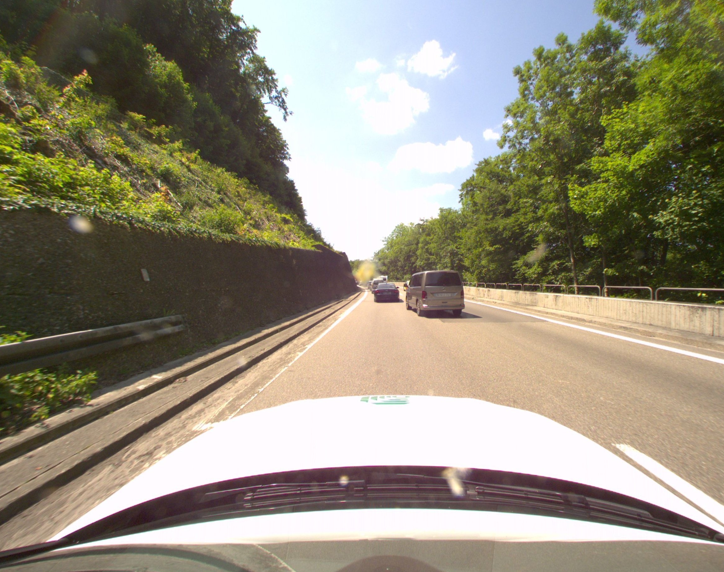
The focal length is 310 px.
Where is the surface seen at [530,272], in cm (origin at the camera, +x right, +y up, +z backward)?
(1304, 99, -2263)

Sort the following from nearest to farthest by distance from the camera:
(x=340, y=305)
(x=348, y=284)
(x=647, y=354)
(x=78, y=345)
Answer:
(x=78, y=345) < (x=647, y=354) < (x=340, y=305) < (x=348, y=284)

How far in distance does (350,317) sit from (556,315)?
846 centimetres

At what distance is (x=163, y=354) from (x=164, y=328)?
1.39 ft

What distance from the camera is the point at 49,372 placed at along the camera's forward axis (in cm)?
359

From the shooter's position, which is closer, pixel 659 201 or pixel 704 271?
pixel 704 271

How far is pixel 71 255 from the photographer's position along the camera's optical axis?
4.38 m

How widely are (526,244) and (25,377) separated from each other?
3512 centimetres

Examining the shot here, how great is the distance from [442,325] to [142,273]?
8142 mm

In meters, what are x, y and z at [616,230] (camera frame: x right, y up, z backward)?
(10.86, 2.31, -12.26)

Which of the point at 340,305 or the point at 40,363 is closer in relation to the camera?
the point at 40,363

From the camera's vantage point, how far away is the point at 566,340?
7.14 meters

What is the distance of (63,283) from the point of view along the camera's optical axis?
4.25 metres

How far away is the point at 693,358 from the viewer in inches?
211

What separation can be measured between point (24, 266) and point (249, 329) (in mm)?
4770

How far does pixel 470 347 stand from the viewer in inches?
263

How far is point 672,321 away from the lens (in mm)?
7716

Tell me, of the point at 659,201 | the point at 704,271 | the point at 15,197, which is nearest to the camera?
the point at 15,197

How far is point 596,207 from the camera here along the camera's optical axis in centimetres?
1309

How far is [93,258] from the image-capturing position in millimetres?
4677

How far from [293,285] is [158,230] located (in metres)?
7.81

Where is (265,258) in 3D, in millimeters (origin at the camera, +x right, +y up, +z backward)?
(-3551, 1007, -11553)

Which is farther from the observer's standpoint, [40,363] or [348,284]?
[348,284]
